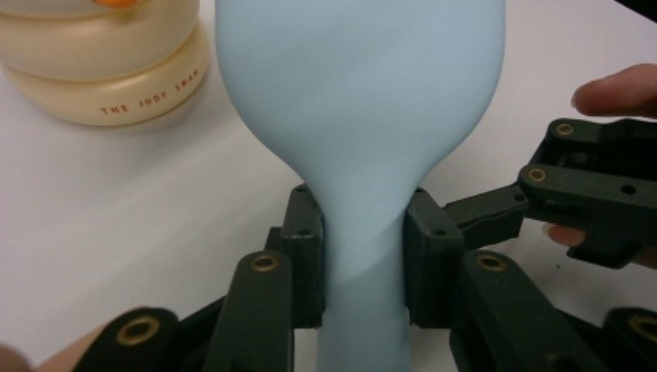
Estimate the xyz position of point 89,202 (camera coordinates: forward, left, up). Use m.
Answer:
(0.167, 0.120, -0.008)

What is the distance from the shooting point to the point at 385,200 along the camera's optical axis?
0.087 metres

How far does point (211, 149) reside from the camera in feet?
0.634

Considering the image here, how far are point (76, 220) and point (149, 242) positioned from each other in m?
0.037

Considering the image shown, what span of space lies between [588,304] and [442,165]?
0.110 metres

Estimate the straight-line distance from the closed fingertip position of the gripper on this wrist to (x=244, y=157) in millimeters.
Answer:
103

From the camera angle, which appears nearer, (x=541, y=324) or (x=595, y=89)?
(x=541, y=324)

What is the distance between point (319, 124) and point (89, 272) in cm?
13.8

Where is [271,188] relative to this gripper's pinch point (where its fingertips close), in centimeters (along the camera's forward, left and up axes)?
(7.4, 4.1, 0.7)

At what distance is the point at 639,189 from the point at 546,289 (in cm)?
10.2

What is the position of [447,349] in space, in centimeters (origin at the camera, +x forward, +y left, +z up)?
(16.0, -5.7, -7.8)

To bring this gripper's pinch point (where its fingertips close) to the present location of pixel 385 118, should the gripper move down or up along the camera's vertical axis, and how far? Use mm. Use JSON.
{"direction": "up", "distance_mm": 24}

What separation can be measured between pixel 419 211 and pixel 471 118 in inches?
1.12

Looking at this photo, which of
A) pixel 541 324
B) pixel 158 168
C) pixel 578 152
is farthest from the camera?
pixel 158 168

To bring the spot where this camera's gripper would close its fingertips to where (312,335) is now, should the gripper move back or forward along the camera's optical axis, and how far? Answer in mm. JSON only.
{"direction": "forward", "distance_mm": 40}

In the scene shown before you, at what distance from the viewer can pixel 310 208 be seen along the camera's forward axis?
9.1 centimetres

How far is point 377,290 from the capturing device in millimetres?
86

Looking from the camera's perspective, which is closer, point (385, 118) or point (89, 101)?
point (385, 118)

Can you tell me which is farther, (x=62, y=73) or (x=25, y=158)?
(x=25, y=158)

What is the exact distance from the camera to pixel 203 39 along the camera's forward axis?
0.654 feet

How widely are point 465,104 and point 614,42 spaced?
1.116 feet

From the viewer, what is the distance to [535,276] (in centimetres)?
18.7

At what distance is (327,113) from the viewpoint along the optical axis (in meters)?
0.082

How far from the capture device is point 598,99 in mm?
139

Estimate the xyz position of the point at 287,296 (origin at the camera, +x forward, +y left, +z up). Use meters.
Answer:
(0.061, 0.007, -0.020)

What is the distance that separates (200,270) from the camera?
160 mm

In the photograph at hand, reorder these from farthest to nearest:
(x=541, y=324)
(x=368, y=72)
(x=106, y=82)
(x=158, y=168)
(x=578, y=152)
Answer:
(x=158, y=168)
(x=106, y=82)
(x=578, y=152)
(x=368, y=72)
(x=541, y=324)
